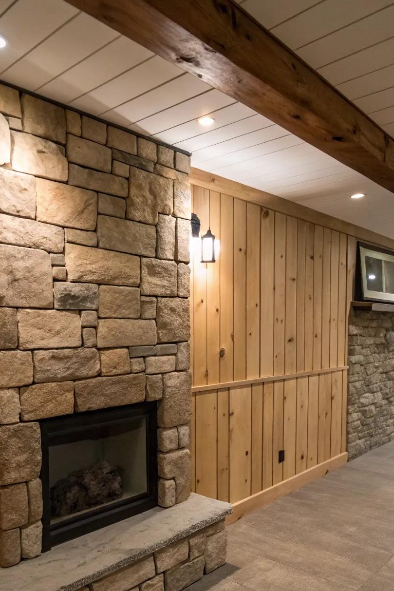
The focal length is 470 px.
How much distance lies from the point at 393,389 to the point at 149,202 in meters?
4.37

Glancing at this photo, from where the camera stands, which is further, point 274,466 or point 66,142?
point 274,466

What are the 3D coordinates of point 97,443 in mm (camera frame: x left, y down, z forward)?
(567, 844, 2660)

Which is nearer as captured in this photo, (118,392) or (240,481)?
(118,392)

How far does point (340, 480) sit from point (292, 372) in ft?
3.70

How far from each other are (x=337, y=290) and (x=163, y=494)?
282cm

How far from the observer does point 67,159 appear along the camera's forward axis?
229cm

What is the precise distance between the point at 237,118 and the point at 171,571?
7.57 feet

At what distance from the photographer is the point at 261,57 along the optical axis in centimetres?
167

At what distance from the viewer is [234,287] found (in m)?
3.46

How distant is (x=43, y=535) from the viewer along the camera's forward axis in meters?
2.13

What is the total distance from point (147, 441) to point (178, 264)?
1.03m

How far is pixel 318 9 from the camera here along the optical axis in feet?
5.20

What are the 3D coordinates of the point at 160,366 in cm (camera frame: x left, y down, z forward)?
(20, 40, 265)

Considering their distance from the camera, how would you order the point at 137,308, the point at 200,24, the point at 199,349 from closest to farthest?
the point at 200,24
the point at 137,308
the point at 199,349

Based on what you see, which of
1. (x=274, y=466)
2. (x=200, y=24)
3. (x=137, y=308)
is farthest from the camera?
(x=274, y=466)

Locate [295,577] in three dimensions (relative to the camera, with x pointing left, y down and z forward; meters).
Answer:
(-0.55, 1.58, 2.52)

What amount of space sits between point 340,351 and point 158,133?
9.92ft

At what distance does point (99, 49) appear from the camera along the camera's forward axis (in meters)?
1.83

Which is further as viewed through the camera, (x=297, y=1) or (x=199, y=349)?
(x=199, y=349)

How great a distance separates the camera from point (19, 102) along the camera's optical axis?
2.14m

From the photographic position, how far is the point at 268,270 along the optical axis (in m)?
3.77

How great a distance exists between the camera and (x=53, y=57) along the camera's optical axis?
189 cm
